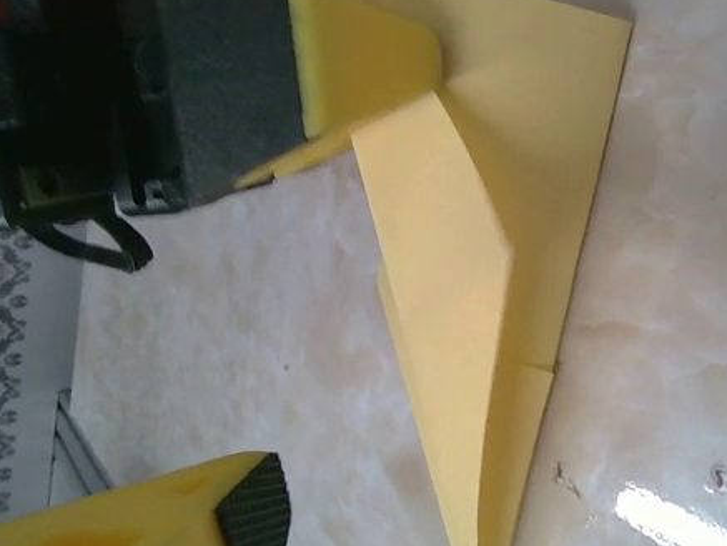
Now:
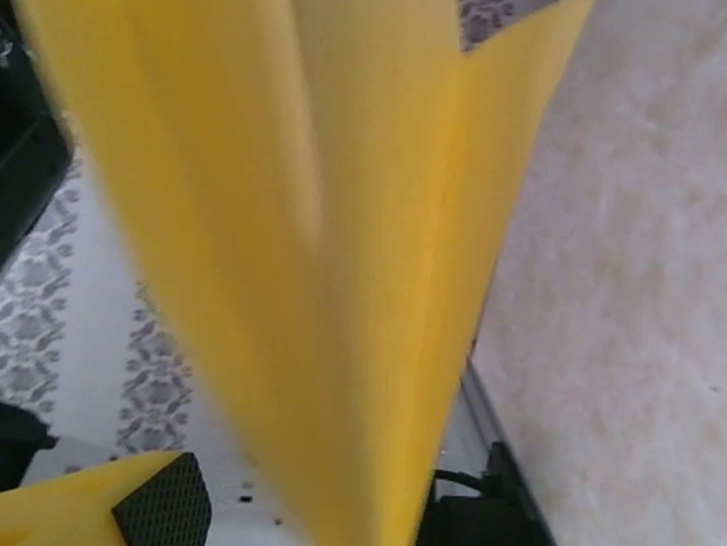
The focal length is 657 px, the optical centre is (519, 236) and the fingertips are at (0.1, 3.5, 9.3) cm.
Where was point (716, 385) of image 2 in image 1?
[287, 364]
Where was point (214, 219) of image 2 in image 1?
out of view
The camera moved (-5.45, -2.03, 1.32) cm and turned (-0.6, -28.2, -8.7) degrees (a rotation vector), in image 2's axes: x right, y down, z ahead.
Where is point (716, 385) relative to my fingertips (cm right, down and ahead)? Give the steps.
In image 1: (287, 364)
Lens distortion: small
Without the rotation = (287, 364) rotated by (0.6, 28.2, 8.7) degrees = (604, 340)
Parallax in x = 604 - 716 = -112 px
Pixels from centre = 604 - 519 = 85 px
Depth = (focal length * move right - pixels from centre * move ahead) / parallax = (657 * (-5.45) - 85 * 1.32) / (-112) = (-3580.65 - 112.2) / (-112) = -3692.85 / (-112) = 33.0 cm
Right of the camera = (x - centre x) * depth / focal length = (716 - 519) * 33.0 / 657 = 9.9 cm
Down from the camera = (y - centre y) * depth / focal length = (385 - 236) * 33.0 / 657 = 7.5 cm
From the fingertips = (right, down, depth) - fingertips = (9.9, 7.5, 33.0) - (0.1, 3.5, 9.3) = (9.8, 4.0, 23.7) cm
Between the fingers? no
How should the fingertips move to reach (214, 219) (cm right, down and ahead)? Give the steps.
In image 1: out of view, so can't triangulate
Depth ~ 9.2 cm
Right of the camera = (x - centre x) * depth / focal length = (214 - 519) * 9.2 / 657 = -4.3 cm
Down from the camera = (y - centre y) * depth / focal length = (219 - 236) * 9.2 / 657 = -0.2 cm
From the fingertips = (right, down, depth) - fingertips = (-4.3, -0.2, 9.2) - (0.1, 3.5, 9.3) = (-4.4, -3.7, -0.1) cm
Between the fingers? no
